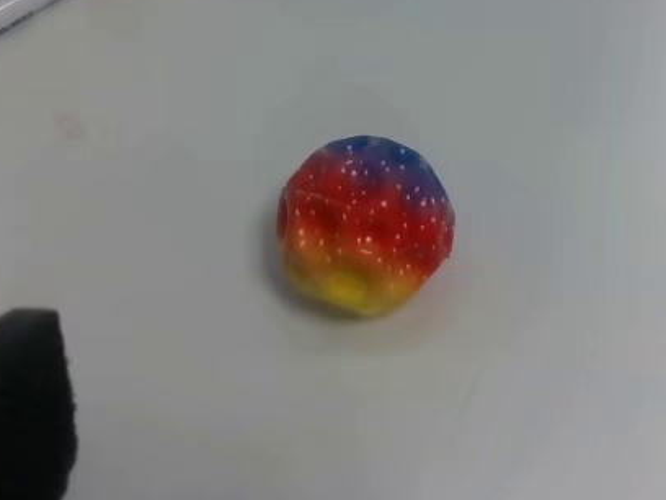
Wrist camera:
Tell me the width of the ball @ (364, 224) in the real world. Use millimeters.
To grasp the ball @ (364, 224), the gripper must open about 68 millimeters.
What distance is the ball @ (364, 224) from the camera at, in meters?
The range from the camera to the ball @ (364, 224) is 0.36 meters.
